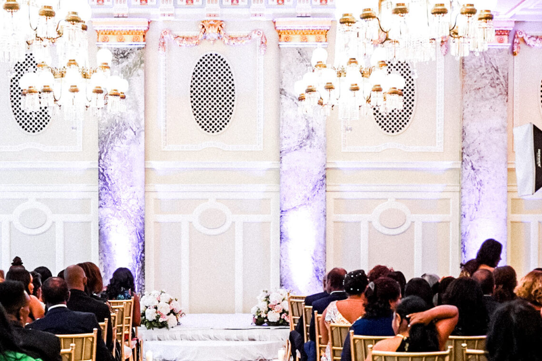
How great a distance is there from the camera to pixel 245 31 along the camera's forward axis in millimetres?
15419

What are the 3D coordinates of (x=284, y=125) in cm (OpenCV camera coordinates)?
(22, -91, 1529)

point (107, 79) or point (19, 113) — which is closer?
point (107, 79)

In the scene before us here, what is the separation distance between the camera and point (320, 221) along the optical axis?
15287mm

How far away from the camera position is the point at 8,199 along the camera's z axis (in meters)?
15.4

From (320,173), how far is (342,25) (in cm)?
684

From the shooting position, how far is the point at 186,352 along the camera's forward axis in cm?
1168

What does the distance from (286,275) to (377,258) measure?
1.65 metres

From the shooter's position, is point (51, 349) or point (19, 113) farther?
point (19, 113)

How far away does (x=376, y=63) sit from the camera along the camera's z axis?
10.8 m

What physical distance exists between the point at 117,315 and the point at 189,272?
6.67 m

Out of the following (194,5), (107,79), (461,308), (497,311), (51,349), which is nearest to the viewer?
(497,311)

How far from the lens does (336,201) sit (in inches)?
616

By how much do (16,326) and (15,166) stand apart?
10.6 m

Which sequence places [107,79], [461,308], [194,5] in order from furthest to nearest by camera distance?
1. [194,5]
2. [107,79]
3. [461,308]

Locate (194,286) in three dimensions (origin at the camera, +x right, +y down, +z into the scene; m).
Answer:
(-1.29, 1.78, 15.41)

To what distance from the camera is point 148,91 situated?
15373 millimetres

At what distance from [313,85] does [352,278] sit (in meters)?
5.05

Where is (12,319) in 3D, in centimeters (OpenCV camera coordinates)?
(-150, 81, 526)

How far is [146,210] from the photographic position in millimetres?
15346

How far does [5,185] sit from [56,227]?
3.62 ft

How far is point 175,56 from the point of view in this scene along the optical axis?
15.4m
